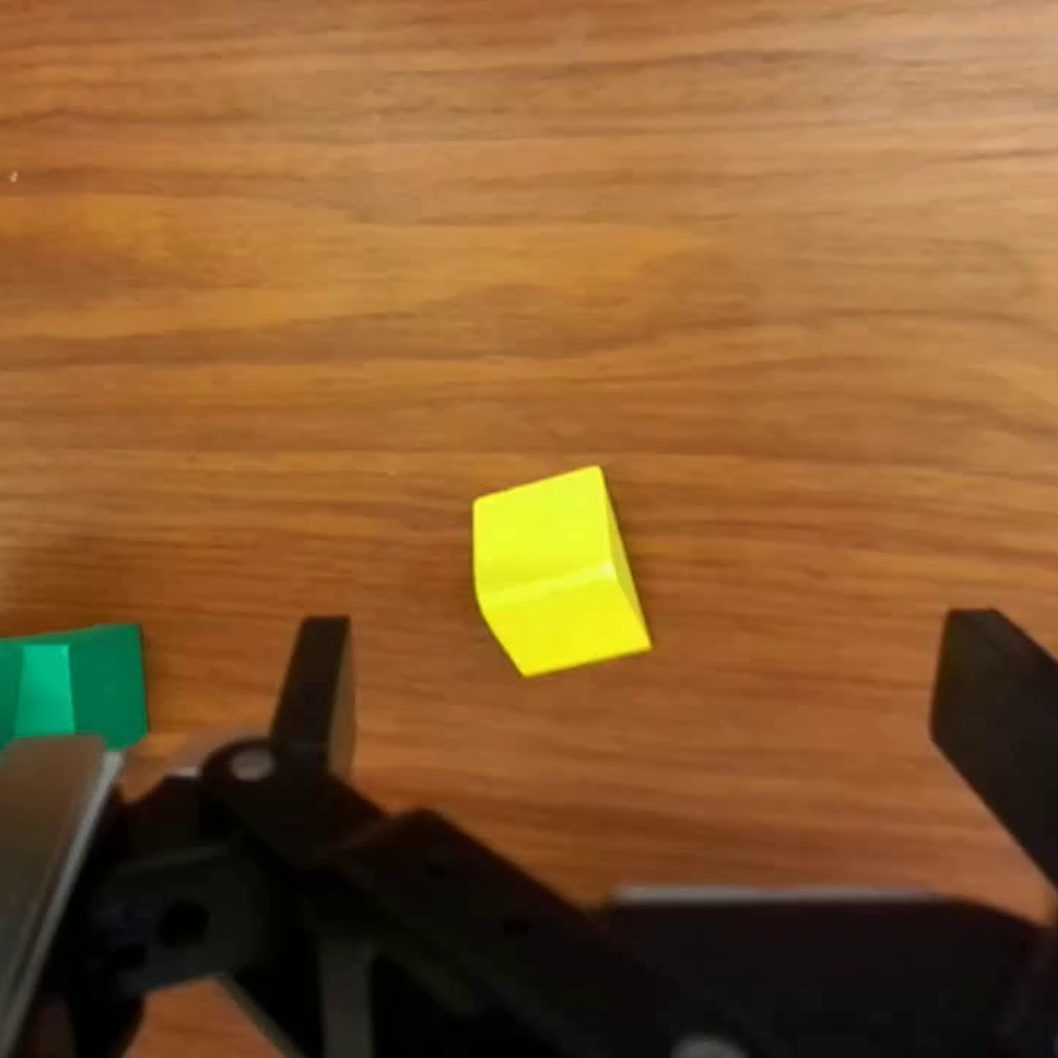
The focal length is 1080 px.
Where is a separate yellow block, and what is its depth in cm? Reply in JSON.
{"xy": [559, 573], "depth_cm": 21.2}
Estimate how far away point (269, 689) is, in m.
0.270
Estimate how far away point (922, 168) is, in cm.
21.6
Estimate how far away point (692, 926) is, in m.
0.093
